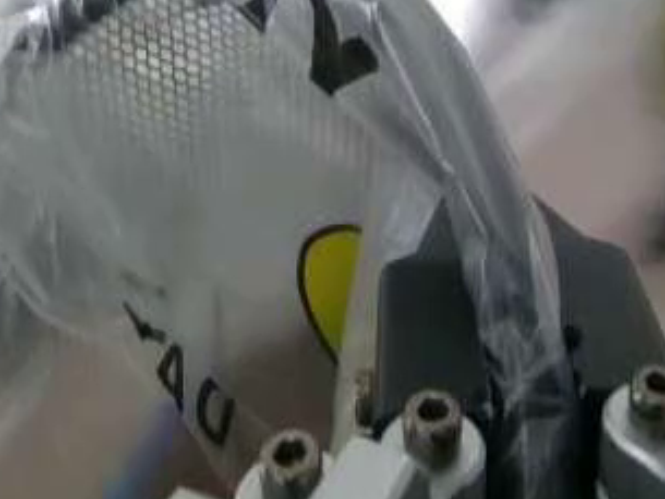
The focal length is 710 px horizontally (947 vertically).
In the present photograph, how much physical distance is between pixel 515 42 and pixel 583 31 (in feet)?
0.126

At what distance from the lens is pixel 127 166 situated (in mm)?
185

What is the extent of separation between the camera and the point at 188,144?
17.8cm

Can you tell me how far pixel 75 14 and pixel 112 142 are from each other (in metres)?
0.025

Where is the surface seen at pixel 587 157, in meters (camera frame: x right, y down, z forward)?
(0.148, -0.040, 0.394)

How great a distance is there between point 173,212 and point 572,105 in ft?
0.914

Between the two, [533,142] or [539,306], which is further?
[533,142]

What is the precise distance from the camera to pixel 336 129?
0.157m

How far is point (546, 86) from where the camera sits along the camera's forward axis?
39.6 cm

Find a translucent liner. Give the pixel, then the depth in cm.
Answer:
[179,181], 18.3 cm

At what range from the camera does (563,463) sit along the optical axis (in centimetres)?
9.7

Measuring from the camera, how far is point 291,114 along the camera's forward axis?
16.2cm

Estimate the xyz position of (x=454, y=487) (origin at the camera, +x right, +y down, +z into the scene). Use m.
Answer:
(0.016, 0.022, 0.088)

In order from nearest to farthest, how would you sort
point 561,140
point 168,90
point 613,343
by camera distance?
point 613,343 < point 168,90 < point 561,140

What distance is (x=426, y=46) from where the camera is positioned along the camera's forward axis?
11.9 centimetres

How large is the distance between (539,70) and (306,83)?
10.91 inches

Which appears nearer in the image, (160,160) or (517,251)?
(517,251)

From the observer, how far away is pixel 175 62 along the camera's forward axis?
170 mm
